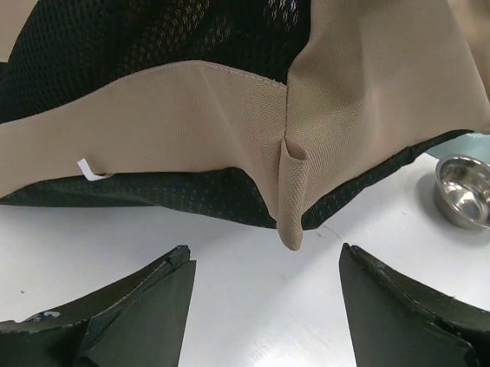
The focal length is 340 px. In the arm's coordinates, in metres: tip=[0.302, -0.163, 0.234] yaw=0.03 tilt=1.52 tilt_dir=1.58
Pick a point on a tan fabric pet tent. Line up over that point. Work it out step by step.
Tan fabric pet tent: pixel (165, 121)
Spot straight below the gripper: (212, 363)
Gap right in the picture ~ -0.055 m
Gap up in the picture ~ 0.064 m
Picture right, in the arm's axes = (cos(yaw), sin(yaw)) = (cos(0.03), sin(0.03)) = (1.000, 0.030)
Picture up, in the arm's axes = (-sin(yaw), cos(yaw)) = (-0.030, 1.000)
Move = gap right * picture right + gap up * picture up = -0.055 * (1.000, 0.030) + 0.064 * (-0.030, 1.000) = (-0.057, 0.062) m
New position = tip + move = (0.302, -0.163) + (-0.057, 0.062) = (0.245, -0.101) m
Distance to move = sqrt((-0.057)**2 + 0.062**2) = 0.084 m
Already lined up (within 0.02 m)? 0.084 >= 0.02, so no
